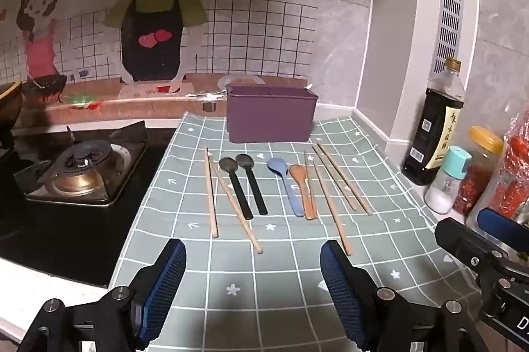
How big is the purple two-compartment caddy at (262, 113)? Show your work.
Actual size: about 18.7 cm
Edge pixels: (226, 113), (314, 113)
Apparent size = 314 - 226 = 88 px
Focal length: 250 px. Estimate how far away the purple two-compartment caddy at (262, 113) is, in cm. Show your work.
Distance = focal length * actual size / apparent size = 250 * 18.7 / 88 = 53.1 cm
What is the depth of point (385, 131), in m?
0.50
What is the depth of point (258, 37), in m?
0.54
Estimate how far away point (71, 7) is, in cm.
42.6
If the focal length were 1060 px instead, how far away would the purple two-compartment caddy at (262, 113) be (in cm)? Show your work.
Distance = focal length * actual size / apparent size = 1060 * 18.7 / 88 = 225.2 cm
